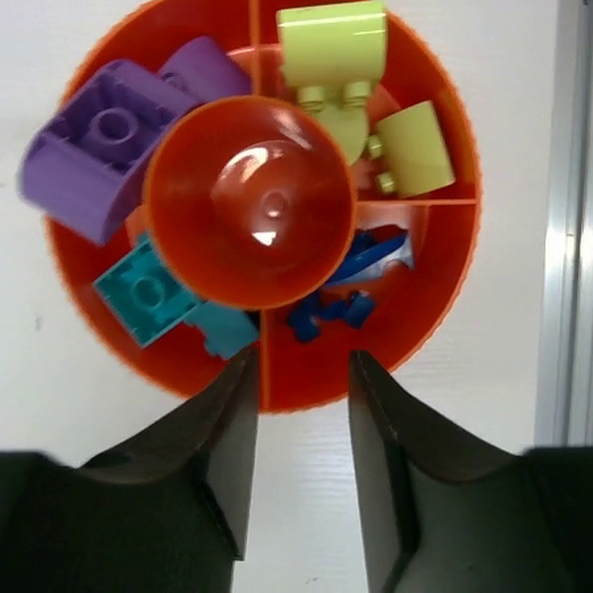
Q1. Which vertical rule-of-thirds line is the purple brick at 83,169 nearer to: left or right?
A1. left

Q2. To place a caption next to the purple brick at 83,169 inside the gap between the purple brick at 83,169 and the gripper, should it sit to the right or left of the purple brick at 83,169?
A2. right

